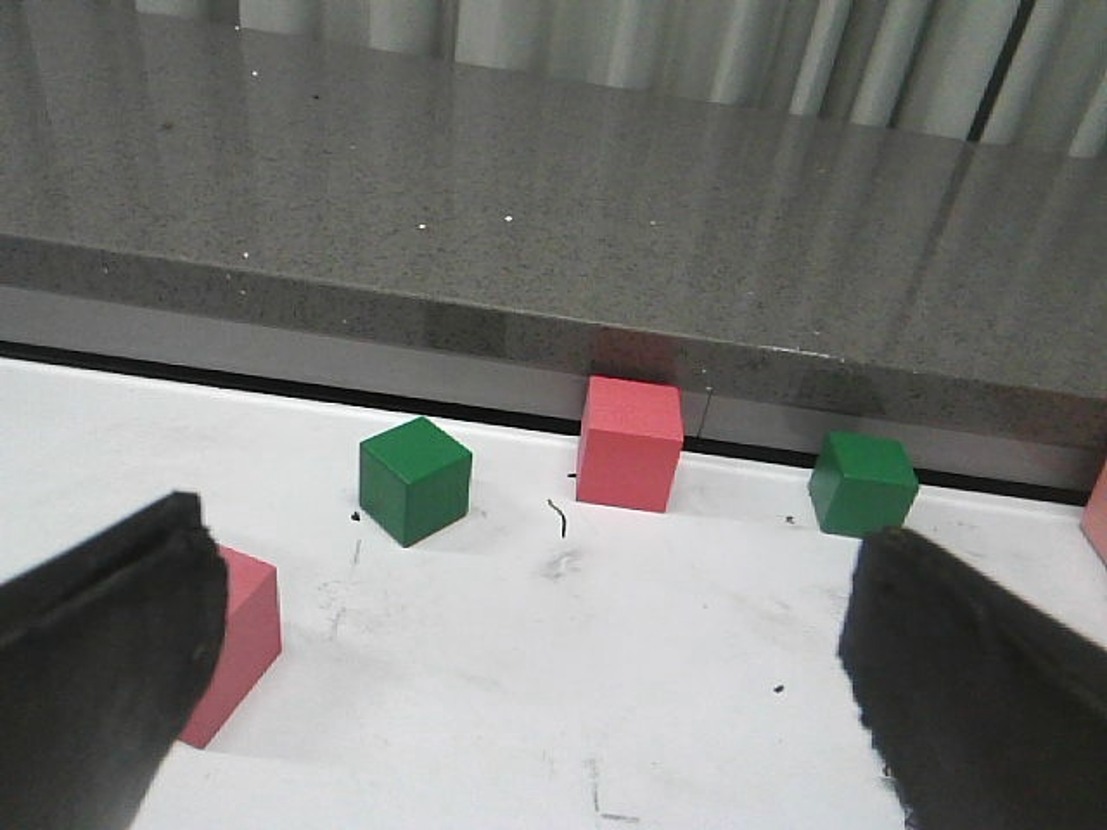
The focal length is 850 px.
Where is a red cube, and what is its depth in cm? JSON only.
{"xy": [632, 431], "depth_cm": 51.3}
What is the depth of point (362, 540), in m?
0.49
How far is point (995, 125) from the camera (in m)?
1.09
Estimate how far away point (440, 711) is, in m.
0.41
